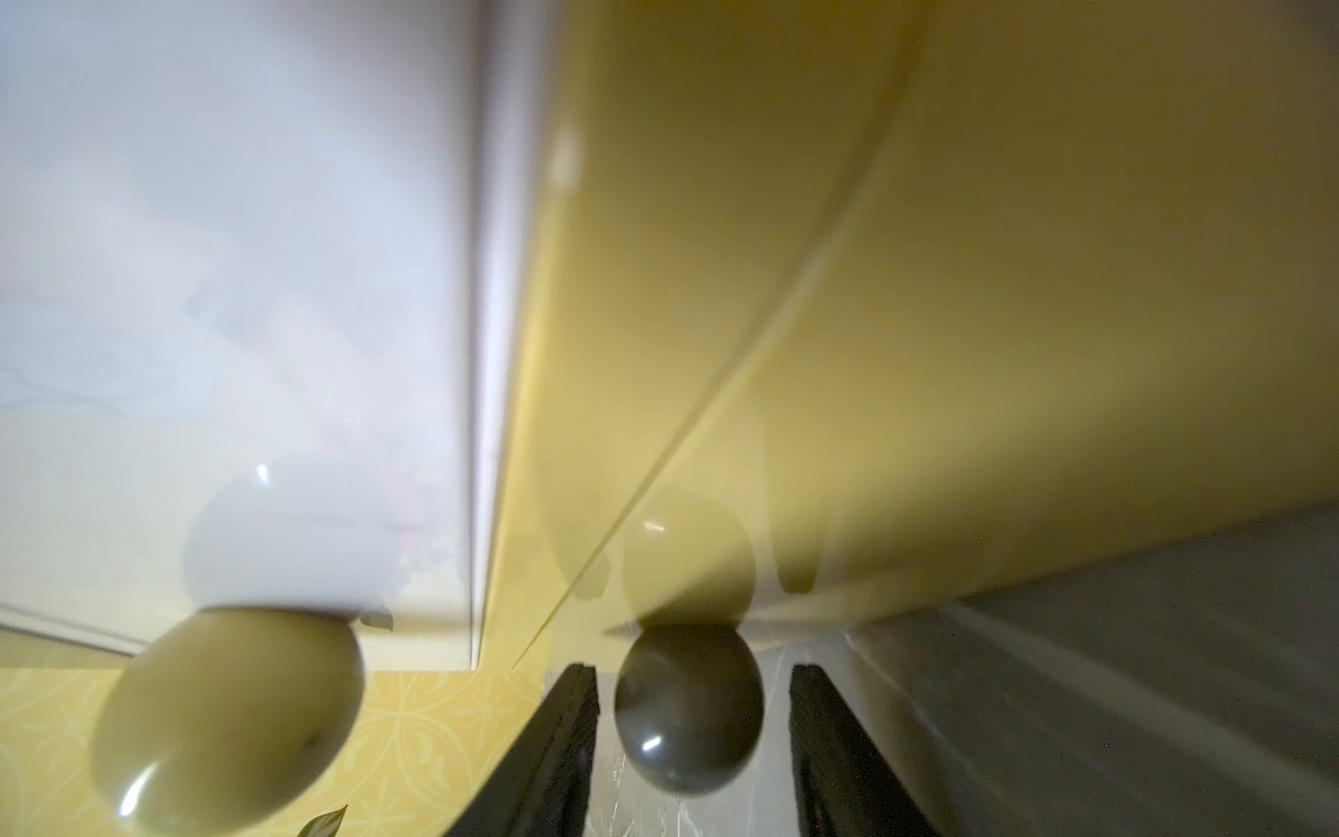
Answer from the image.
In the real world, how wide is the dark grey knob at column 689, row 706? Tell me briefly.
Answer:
2.8 centimeters, roughly.
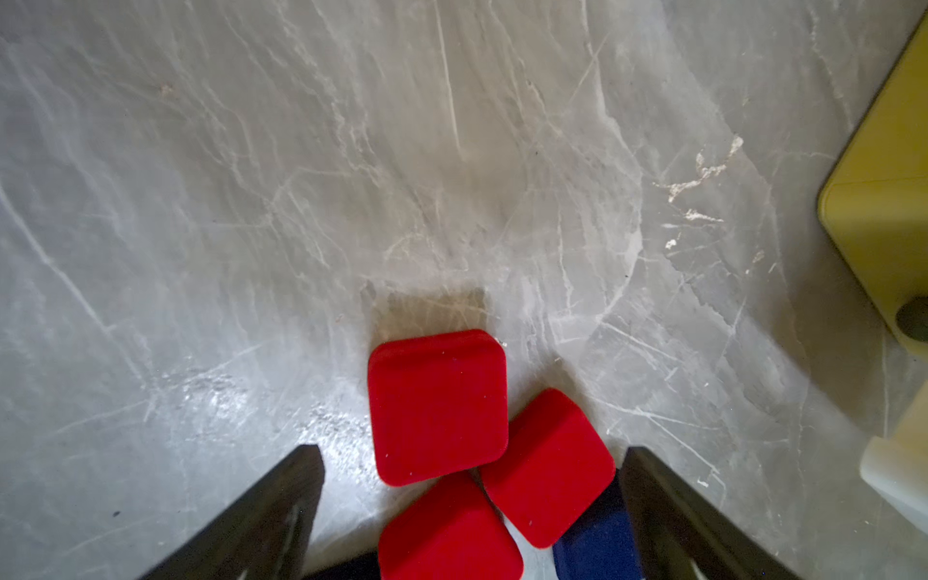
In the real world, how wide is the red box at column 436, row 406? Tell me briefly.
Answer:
5.8 centimeters, roughly.
